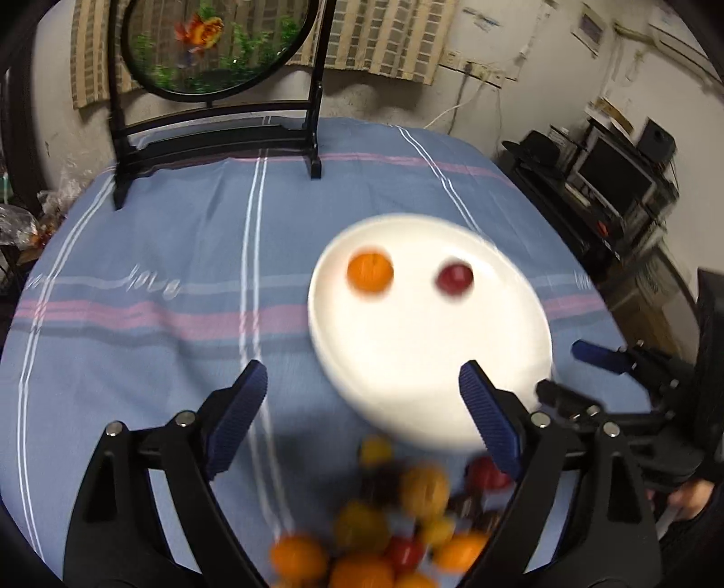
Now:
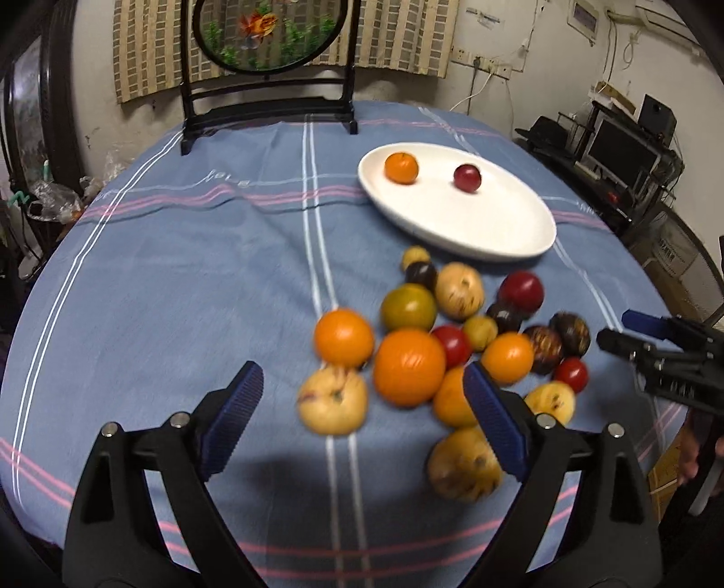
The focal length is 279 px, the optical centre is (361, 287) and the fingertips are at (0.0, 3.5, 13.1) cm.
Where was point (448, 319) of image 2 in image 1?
[404, 523]
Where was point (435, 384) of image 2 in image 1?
out of view
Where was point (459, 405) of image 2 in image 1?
out of view
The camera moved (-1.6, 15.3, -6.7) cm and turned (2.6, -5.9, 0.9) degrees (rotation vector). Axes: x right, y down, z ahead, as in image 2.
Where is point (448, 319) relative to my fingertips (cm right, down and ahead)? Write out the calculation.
In image 1: (404, 523)
Lens distortion: too large to triangulate
Depth ≈ 21.2 cm
Right of the camera ≈ 6.8 cm
Down from the camera ≈ 2.5 cm
From the fingertips = (right, down, depth) - fingertips = (6.8, 2.5, 21.2) - (0.0, 3.5, 13.1) = (6.8, -1.0, 8.1) cm
Between the fingers? no
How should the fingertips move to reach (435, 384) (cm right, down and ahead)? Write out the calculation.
In image 1: out of view, so can't triangulate
Depth ≈ 14.7 cm
Right of the camera ≈ 4.2 cm
Down from the camera ≈ 5.5 cm
From the fingertips = (right, down, depth) - fingertips = (4.2, 5.5, 14.7) - (0.0, 3.5, 13.1) = (4.2, 2.0, 1.6) cm
Between the fingers? no
